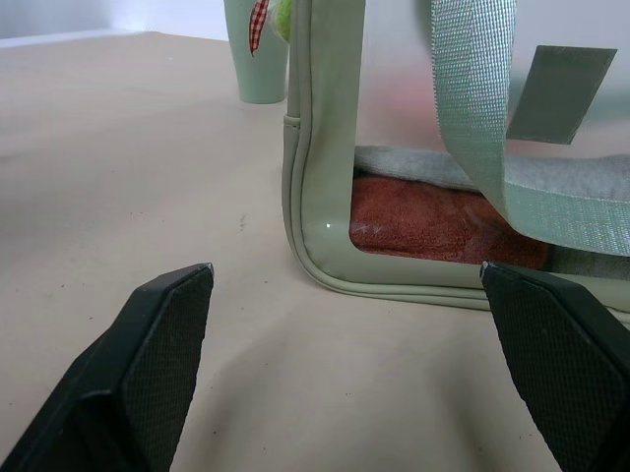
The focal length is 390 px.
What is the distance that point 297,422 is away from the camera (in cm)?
12.2

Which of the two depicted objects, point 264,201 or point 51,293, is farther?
point 264,201

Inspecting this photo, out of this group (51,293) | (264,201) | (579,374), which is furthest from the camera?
(264,201)

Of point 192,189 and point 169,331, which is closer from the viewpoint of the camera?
point 169,331

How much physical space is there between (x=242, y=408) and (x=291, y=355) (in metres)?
0.026

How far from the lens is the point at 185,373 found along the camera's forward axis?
7.8 cm

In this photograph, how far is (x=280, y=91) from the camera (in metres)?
0.415

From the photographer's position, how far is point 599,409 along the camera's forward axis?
6.1cm

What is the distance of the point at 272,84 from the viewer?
1.340 feet

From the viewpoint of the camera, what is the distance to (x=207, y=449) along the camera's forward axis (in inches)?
4.50

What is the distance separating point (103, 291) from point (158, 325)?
12.2cm

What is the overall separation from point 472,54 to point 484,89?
11 millimetres

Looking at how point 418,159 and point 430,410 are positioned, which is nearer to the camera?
point 430,410

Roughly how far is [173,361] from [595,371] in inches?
2.85

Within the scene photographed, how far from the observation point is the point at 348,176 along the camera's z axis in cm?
16.1

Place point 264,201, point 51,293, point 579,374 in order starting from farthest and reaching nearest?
point 264,201, point 51,293, point 579,374

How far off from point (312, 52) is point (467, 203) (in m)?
0.093

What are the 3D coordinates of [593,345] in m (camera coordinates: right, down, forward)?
(0.046, 0.018, 0.062)

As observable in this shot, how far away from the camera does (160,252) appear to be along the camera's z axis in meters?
0.194

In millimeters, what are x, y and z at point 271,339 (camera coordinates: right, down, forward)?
(-15, 40, 150)

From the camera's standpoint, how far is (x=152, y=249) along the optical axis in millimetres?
197

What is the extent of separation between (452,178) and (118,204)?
189 millimetres

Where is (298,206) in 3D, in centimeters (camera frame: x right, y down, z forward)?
(-0.5, -1.3, 16.9)
